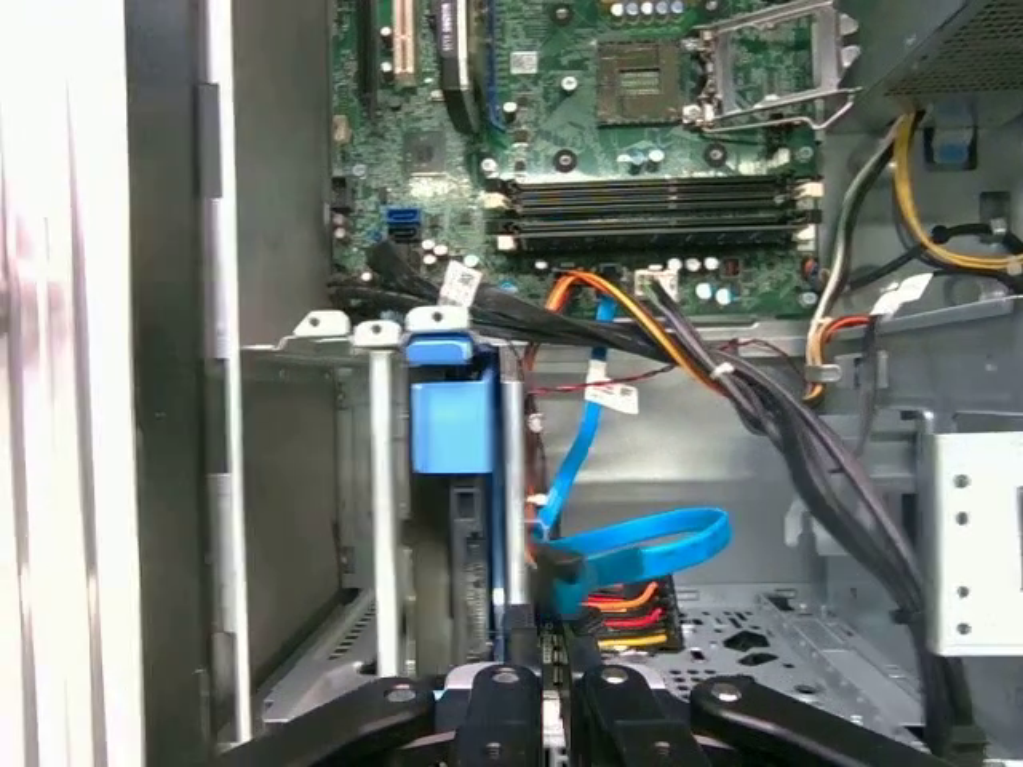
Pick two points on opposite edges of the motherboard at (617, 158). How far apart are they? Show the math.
Actual size ~ 24.3 cm
Edges: (333, 158), (817, 158)
Size in the image = 817 - 333 = 484 px
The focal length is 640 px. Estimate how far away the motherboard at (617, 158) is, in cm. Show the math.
Distance from the camera = focal length * actual size / size in the image = 640 * 24.3 / 484 = 32.1 cm
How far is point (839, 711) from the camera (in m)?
0.22
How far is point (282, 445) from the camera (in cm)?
25.6
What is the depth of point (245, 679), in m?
0.18
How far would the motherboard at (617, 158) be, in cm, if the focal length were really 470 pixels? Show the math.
Distance from the camera = focal length * actual size / size in the image = 470 * 24.3 / 484 = 23.6 cm
